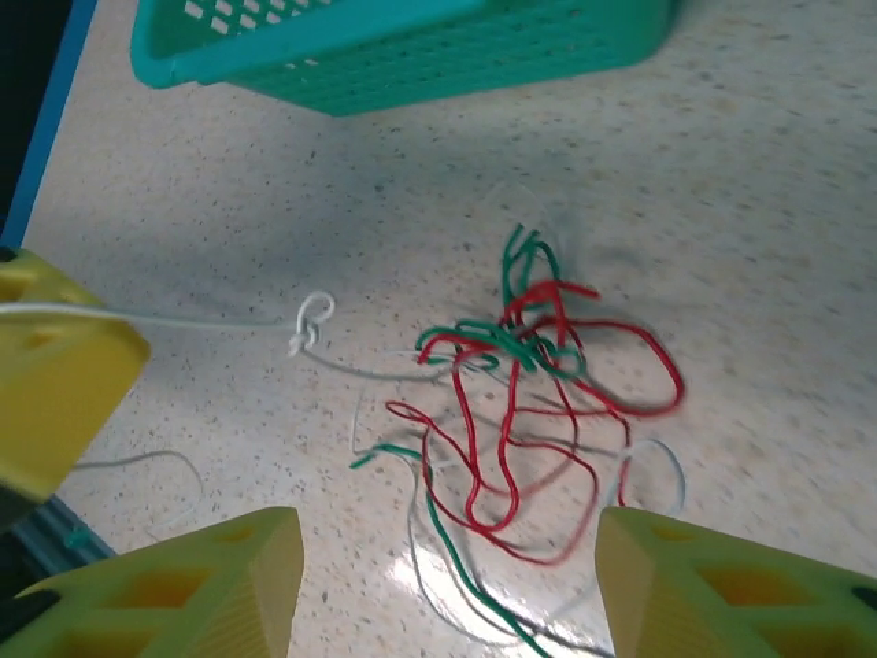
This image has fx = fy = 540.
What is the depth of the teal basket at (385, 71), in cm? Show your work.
Real span ≈ 23.5 cm
Edges: (132, 57), (644, 57)
Span in the image = 644 - 132 = 512 px
Depth = focal length · real span / span in the image = 540 · 23.5 / 512 = 24.8 cm
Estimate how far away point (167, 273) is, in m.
0.396
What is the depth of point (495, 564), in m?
0.229
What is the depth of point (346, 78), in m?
0.255
